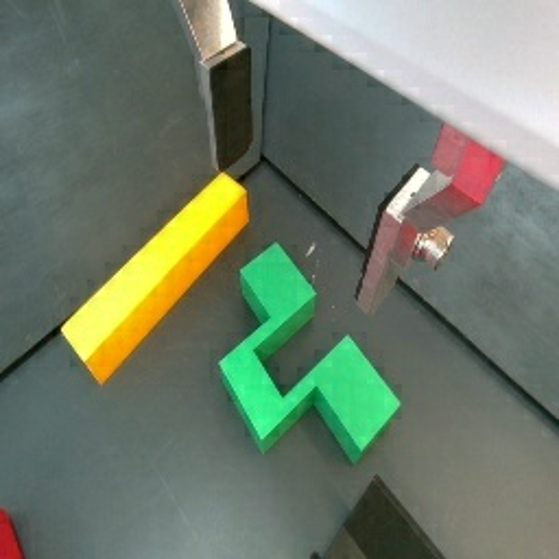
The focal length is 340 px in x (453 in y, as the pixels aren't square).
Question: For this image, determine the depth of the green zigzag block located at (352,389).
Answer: 27.4 cm

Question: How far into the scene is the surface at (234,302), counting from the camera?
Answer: 34.7 cm

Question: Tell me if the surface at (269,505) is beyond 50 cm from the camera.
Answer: no

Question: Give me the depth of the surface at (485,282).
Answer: 31.1 cm

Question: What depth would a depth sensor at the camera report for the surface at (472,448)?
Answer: 28.2 cm

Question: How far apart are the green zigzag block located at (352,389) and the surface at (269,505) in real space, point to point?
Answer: 9.3 cm

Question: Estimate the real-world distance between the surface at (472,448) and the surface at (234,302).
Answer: 23.3 cm

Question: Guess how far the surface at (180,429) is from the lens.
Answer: 28.9 cm

